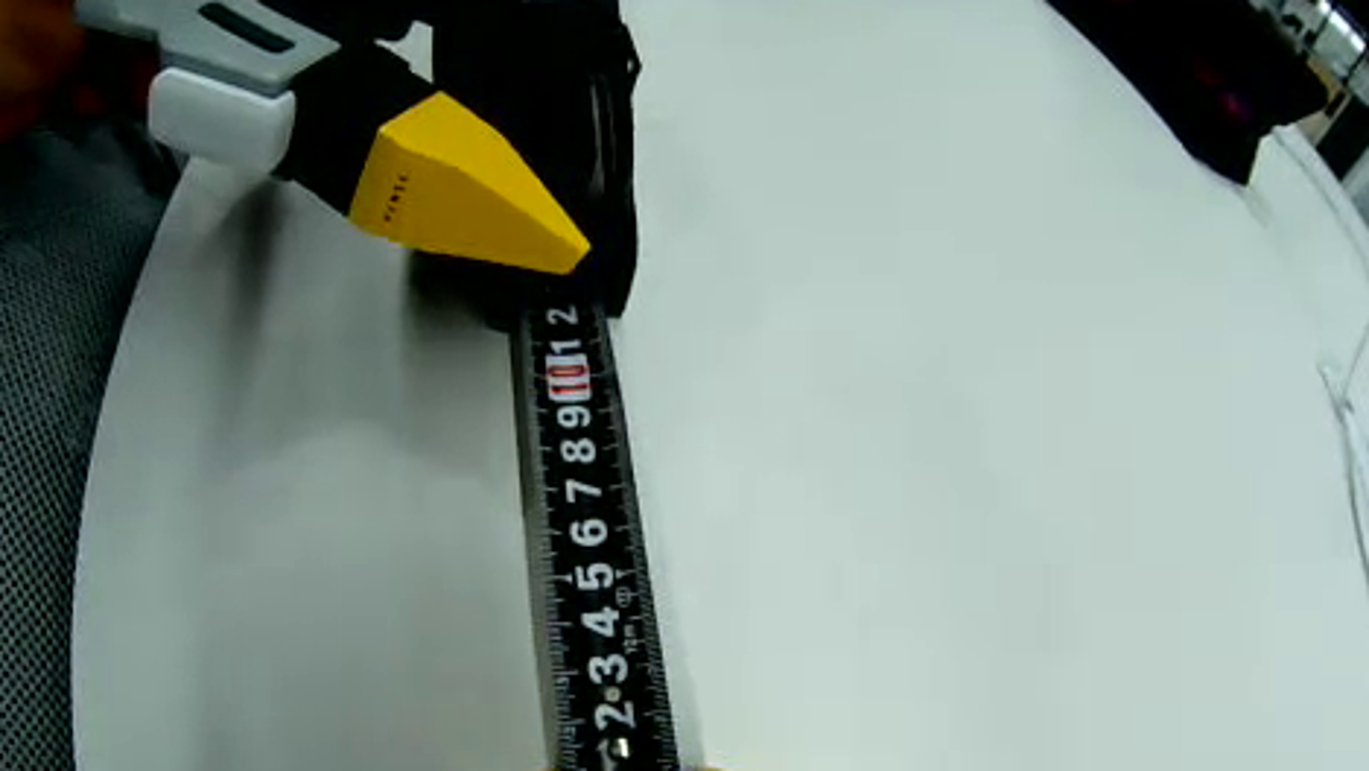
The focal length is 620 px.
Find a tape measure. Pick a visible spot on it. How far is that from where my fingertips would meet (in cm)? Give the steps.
Where the fingertips would meet: at (645, 748), depth ≈ 12.5 cm
Tape measure: at (594, 591), depth ≈ 11.9 cm
Forward = object depth - fingertip depth = 11.9 - 12.5 = -0.6 cm
Right of the fingertips ≈ -1.1 cm
Down from the fingertips ≈ -3.7 cm
Total distance = √(forward² + right² + down²) = √((-0.6)² + (-1.1)² + (-3.7)²) = 3.9 cm
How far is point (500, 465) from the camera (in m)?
0.148
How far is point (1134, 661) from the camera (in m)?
0.125
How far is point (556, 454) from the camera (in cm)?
13.0
